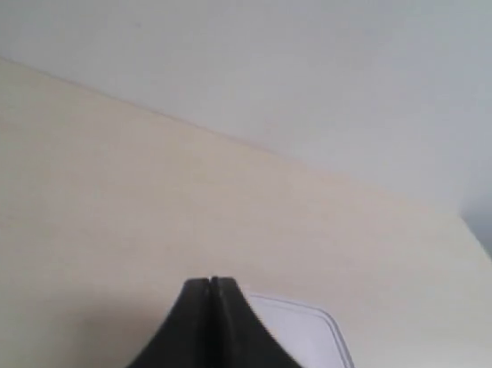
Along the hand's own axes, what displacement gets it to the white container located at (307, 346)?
4.6 inches to the right, 10.8 inches down and 12.5 inches forward
